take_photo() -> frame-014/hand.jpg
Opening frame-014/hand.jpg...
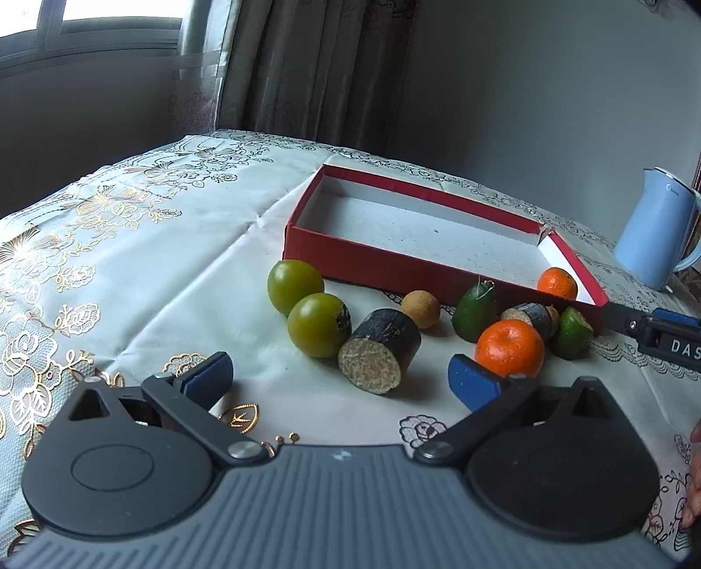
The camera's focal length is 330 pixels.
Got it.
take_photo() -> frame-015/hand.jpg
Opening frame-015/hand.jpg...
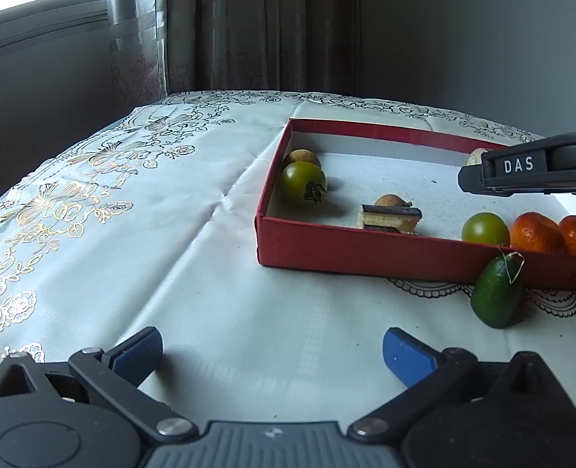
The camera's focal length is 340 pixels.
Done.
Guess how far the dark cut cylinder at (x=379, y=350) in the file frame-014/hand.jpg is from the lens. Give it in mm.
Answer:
~148mm
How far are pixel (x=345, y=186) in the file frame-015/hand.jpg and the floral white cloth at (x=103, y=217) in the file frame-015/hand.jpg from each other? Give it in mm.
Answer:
~199mm
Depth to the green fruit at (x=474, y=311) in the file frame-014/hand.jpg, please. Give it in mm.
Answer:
~206mm
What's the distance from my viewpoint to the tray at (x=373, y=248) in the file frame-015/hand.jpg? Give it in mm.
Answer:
~174mm
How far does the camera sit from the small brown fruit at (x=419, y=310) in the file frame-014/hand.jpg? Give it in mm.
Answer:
~202mm
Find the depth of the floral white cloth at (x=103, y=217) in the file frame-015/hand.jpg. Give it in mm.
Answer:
~239mm
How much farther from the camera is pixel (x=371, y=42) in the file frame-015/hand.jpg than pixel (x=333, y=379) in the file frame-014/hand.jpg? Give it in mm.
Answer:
953mm
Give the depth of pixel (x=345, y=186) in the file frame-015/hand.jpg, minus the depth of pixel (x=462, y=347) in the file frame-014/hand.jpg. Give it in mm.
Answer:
68mm
